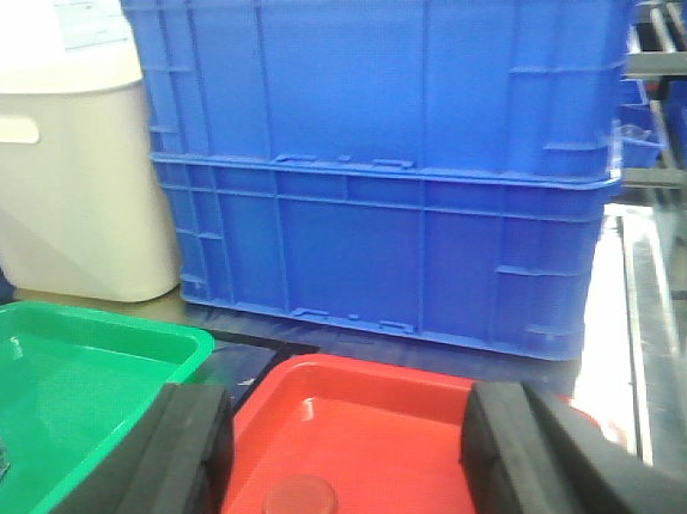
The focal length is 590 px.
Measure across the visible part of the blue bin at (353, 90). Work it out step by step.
Physical span: about 38.5 cm
Endpoints: (149, 90), (615, 90)
Span in the image = 615 - 149 = 466 px
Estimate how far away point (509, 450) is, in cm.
9.5
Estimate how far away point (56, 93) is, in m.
0.528
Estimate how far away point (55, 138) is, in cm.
55.2
